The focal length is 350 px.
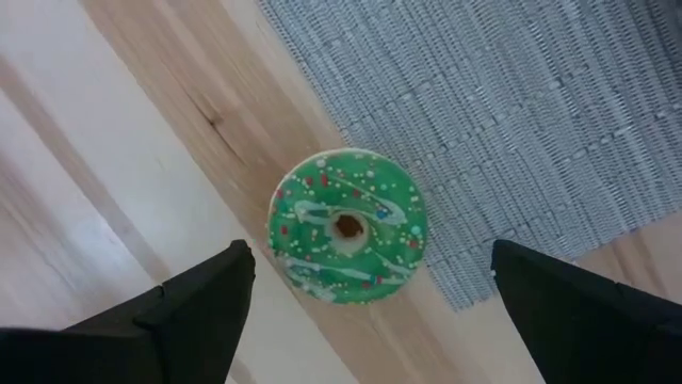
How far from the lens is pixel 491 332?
0.121 m

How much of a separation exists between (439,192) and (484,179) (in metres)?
0.014

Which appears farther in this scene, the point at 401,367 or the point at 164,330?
the point at 401,367

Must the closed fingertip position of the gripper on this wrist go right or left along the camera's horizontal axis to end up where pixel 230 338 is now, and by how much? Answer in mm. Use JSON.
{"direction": "left", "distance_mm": 39}

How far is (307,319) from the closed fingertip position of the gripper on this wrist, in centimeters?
4.0

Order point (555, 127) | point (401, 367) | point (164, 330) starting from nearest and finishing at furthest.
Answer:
1. point (164, 330)
2. point (555, 127)
3. point (401, 367)

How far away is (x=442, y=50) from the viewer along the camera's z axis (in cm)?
9.9

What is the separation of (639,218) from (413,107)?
78mm

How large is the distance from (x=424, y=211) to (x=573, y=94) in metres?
0.055

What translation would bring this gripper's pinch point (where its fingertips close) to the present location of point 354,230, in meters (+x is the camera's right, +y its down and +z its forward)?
(-0.007, -0.008, -0.007)

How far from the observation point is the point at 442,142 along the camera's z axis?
0.106 meters

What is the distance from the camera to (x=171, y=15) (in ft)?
0.343

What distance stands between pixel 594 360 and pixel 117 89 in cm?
14.8

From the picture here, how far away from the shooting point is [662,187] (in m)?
0.103

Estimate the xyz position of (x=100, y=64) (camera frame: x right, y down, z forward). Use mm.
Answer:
(-78, -42, 110)

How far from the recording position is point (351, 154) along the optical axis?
3.81 inches

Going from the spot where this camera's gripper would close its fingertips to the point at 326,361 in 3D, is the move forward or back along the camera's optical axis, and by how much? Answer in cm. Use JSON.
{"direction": "forward", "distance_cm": 2.2}

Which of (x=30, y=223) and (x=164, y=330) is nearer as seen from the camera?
(x=164, y=330)

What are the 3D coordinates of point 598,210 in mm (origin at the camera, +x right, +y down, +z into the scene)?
(79, 5, 106)

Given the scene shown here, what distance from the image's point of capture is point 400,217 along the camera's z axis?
95mm

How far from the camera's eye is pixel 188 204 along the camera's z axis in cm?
12.0

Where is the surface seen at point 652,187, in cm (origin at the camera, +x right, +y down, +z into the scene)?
(9.3, -0.2, 10.3)

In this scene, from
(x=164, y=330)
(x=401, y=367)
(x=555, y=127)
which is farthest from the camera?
(x=401, y=367)

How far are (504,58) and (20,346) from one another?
115 mm

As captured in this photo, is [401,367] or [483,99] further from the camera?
[401,367]

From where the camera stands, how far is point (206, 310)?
76 millimetres

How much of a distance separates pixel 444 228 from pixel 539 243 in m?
0.031
